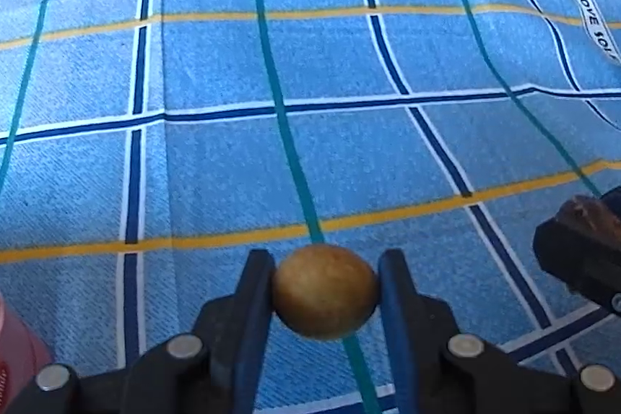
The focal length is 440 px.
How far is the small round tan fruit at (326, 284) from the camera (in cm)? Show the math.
Physical span ≈ 2.5 cm
Edges: (326, 243), (326, 341)
Span in the image = 341 - 243 = 98 px
Depth = focal length × physical span / span in the image = 440 × 2.5 / 98 = 11.2 cm
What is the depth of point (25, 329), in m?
0.112
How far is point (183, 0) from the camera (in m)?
0.270
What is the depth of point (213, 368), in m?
0.075
